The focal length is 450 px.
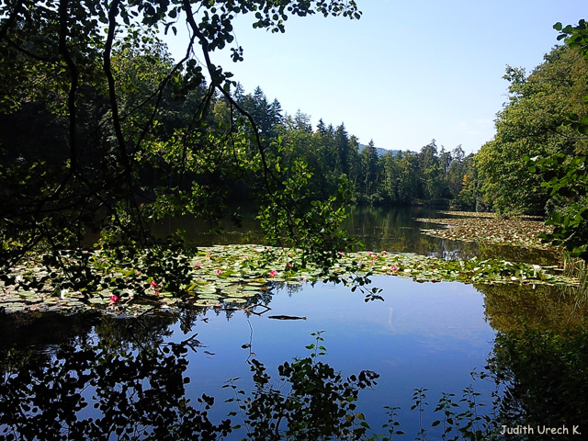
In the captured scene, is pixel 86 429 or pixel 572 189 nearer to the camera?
pixel 572 189

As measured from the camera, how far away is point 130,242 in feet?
10.3

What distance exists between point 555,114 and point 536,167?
22.8 metres

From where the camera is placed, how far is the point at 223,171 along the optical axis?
3.27 m

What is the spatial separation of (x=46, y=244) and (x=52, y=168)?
64.9 inches

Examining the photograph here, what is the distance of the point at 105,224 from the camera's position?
297 centimetres

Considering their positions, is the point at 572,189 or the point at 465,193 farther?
the point at 465,193

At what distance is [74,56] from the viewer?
384 cm

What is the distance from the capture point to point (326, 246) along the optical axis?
138 inches

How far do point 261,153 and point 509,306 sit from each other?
6.10 m

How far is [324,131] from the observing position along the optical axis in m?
74.7

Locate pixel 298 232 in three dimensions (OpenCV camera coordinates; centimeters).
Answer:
(3, 10, 362)

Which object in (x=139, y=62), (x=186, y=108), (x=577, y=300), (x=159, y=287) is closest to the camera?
(x=139, y=62)

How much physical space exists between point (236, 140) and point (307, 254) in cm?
109

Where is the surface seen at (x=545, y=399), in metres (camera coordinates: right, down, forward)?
(2.05, 1.45, 3.64)

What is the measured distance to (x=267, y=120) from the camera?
54.6m

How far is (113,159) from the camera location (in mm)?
2752

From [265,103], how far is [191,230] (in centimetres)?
3884

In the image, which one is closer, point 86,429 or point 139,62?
point 86,429

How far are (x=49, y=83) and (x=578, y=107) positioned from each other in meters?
18.1

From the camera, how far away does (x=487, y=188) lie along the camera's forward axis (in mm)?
30438

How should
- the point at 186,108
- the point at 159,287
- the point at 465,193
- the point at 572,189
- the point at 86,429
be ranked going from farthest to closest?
the point at 465,193, the point at 186,108, the point at 159,287, the point at 86,429, the point at 572,189

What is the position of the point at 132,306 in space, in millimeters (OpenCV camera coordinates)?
(-2376, 1266, 6594)
